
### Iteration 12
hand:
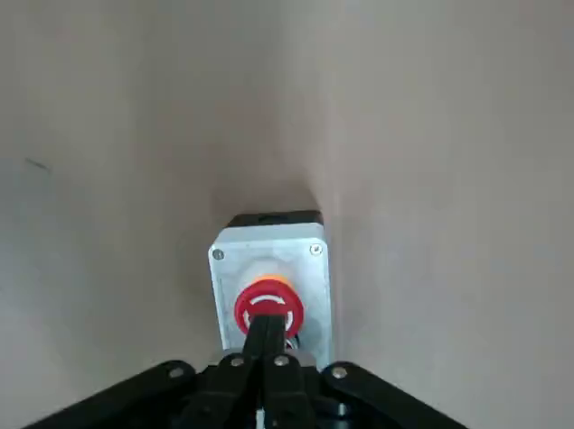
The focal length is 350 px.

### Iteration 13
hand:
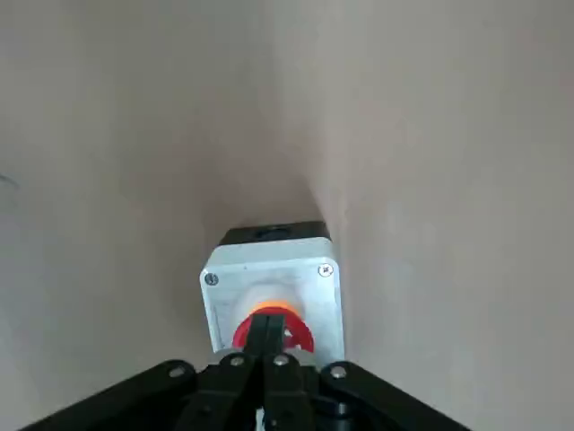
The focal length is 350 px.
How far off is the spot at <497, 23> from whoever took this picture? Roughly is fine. 198 millimeters.
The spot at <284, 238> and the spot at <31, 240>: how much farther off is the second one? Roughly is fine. 43 millimeters.
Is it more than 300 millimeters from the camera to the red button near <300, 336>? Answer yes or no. No.
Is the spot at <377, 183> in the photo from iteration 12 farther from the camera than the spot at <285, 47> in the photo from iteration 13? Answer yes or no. Yes.
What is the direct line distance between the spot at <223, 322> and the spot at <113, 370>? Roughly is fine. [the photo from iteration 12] 178 millimeters.
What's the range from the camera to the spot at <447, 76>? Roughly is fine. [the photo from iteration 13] 207 millimeters.
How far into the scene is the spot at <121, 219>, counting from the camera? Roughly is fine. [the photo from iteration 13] 239 millimeters.
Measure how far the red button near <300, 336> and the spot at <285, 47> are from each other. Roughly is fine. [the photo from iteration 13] 162 millimeters.
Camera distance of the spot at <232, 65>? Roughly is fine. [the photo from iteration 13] 209 millimeters.
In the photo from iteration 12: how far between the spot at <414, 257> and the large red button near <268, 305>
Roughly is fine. 135 millimeters.
